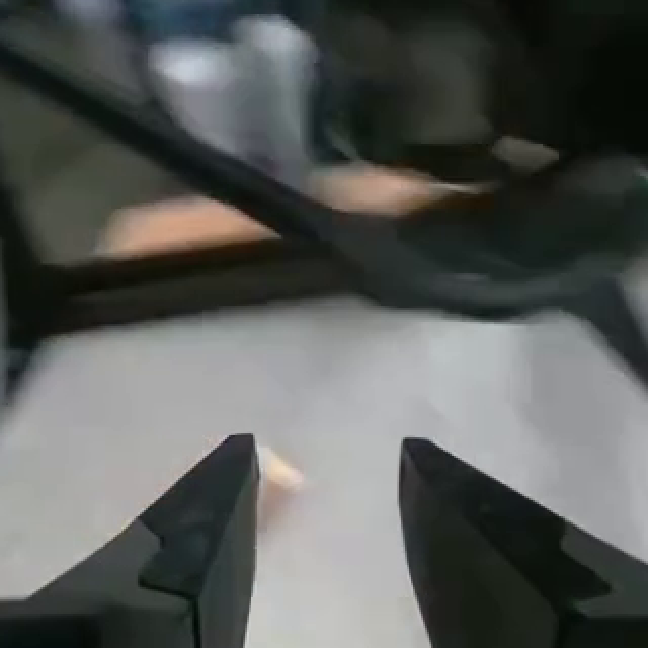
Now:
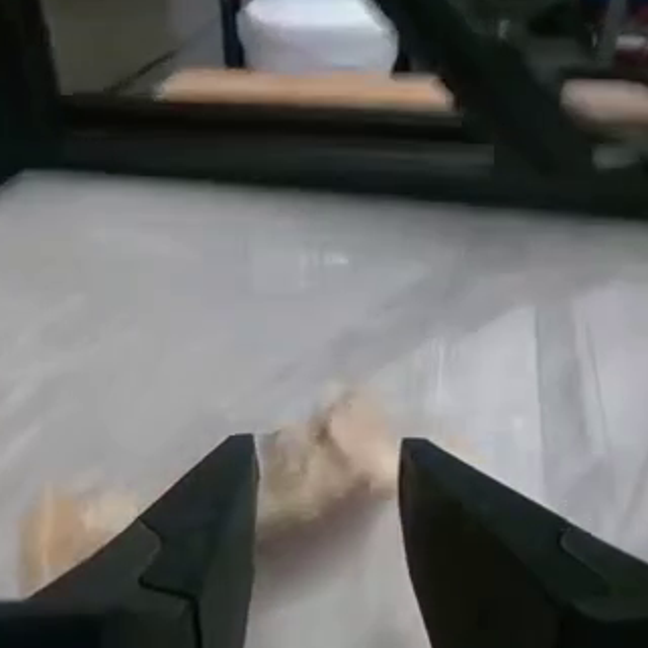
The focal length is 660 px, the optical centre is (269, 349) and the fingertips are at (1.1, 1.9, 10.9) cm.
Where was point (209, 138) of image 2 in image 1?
[171, 280]
